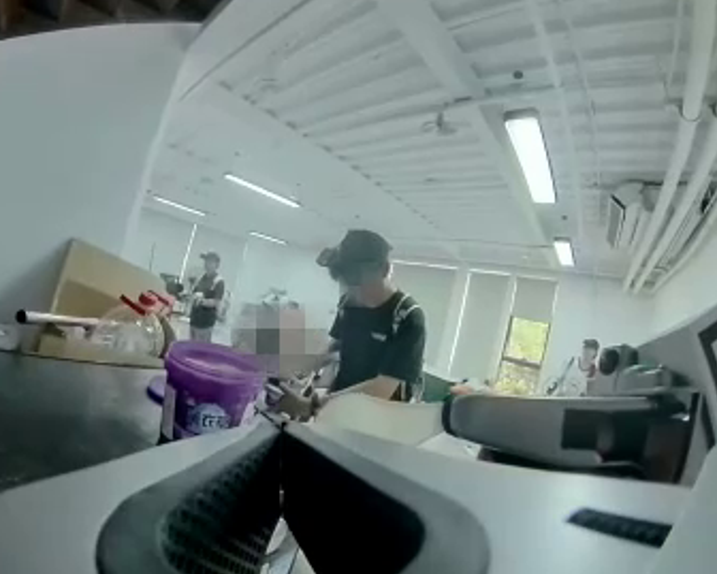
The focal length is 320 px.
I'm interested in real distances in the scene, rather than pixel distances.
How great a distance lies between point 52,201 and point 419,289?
15.639ft

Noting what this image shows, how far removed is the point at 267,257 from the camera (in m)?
4.735

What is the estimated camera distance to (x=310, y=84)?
2.136 meters

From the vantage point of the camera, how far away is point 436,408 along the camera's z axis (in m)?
0.178

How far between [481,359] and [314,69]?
432.3cm

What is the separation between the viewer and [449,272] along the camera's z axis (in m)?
5.036

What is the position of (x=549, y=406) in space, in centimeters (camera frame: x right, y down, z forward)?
(9.6, 5.8, 15.2)

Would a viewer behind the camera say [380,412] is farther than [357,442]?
Yes

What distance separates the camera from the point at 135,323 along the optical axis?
909mm

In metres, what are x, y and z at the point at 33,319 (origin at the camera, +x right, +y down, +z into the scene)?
(-0.812, 0.097, 0.557)

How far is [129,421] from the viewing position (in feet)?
1.463

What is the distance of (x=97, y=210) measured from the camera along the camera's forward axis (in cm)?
121.8

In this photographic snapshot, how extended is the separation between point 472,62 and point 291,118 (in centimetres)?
164.1

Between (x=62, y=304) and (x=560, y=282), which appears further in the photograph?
(x=560, y=282)

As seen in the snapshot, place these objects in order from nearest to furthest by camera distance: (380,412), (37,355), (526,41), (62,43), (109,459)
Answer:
(380,412) → (109,459) → (37,355) → (62,43) → (526,41)

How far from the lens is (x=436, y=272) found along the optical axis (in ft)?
16.751

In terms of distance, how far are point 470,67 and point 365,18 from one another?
2.192 ft

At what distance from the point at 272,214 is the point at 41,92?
12.216ft

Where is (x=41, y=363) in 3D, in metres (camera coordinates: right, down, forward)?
(-0.660, 0.181, 0.471)

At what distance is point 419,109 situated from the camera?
229.5cm

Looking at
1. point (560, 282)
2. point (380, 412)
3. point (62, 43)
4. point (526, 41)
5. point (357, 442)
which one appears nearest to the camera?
point (357, 442)

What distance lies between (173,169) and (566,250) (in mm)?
5285
